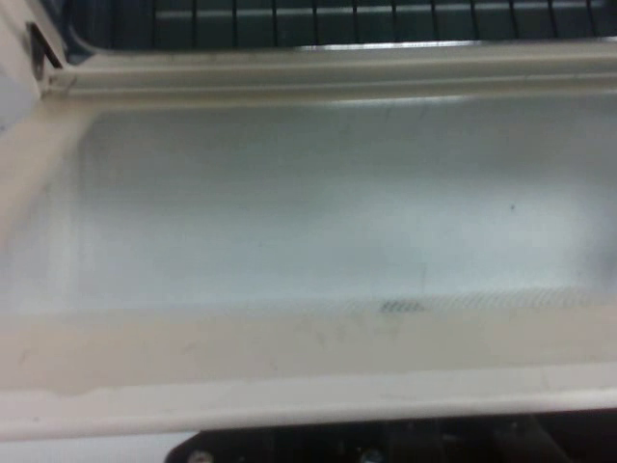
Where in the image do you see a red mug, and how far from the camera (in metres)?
red mug not visible
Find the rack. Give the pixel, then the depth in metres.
(x=337, y=19), 0.373 m
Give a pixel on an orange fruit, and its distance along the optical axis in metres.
no orange fruit in this image
